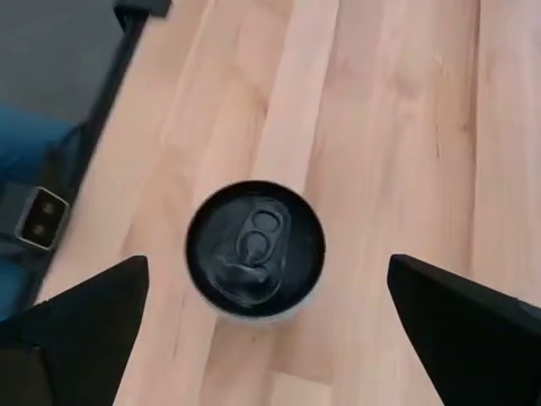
In reality, the black-topped can at pixel <255, 237> is 2.1 inches wide.
